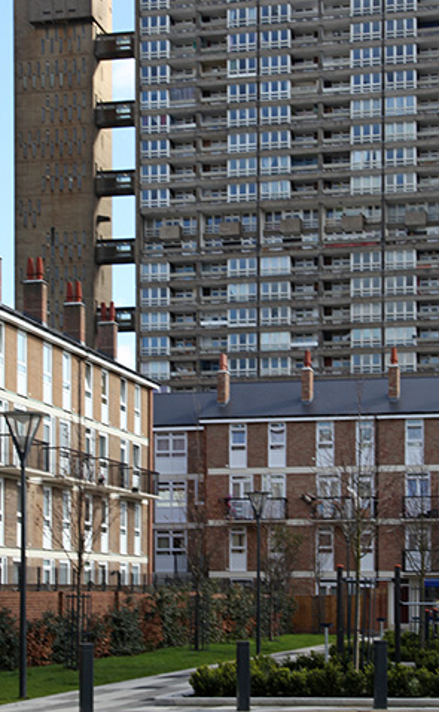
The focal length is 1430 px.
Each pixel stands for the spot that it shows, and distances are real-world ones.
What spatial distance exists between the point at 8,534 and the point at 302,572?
93.4ft

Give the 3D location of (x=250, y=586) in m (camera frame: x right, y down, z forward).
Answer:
(1.46, 10.66, 66.81)

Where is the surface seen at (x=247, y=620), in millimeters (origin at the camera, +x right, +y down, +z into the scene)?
(1057, 9794, 53478)

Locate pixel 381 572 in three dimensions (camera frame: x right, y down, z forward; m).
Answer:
(8.23, 10.96, 72.70)

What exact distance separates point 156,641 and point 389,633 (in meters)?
10.1

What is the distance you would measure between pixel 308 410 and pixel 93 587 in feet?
96.2

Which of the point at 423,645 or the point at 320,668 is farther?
the point at 423,645

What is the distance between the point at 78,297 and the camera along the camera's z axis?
5914cm

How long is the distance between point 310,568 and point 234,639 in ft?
77.2

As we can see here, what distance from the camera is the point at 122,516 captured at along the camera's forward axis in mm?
61654

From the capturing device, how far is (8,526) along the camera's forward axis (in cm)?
4901

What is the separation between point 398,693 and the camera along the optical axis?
22.8 m

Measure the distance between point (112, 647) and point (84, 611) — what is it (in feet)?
5.85

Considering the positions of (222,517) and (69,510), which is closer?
(69,510)

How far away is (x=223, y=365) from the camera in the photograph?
78.7 meters

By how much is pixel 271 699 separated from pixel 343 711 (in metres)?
1.97

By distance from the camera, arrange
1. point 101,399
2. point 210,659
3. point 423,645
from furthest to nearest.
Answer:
point 101,399, point 210,659, point 423,645

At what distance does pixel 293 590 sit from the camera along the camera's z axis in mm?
74698

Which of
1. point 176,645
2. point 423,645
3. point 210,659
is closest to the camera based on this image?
point 423,645

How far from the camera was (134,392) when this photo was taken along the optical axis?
64.1 m

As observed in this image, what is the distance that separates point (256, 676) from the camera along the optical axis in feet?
77.2

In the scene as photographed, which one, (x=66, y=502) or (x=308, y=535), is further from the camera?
(x=308, y=535)

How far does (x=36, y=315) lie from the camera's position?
54.4 meters
